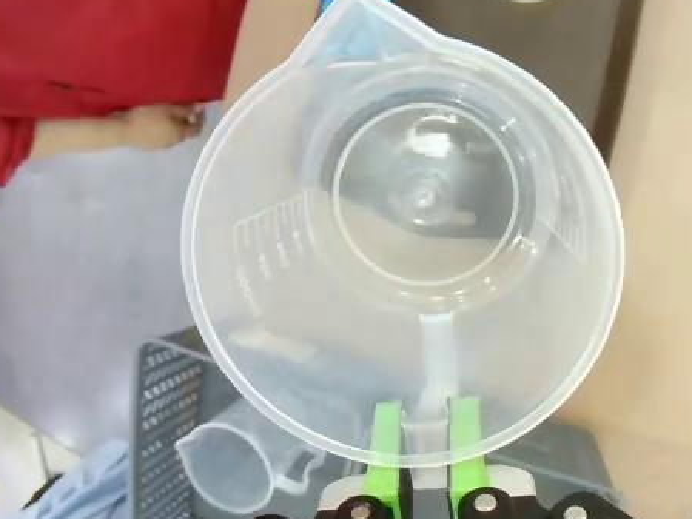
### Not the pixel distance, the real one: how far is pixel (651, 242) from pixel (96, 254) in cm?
175.1

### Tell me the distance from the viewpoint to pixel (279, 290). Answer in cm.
15.1

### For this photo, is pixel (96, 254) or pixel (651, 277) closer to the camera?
pixel (651, 277)

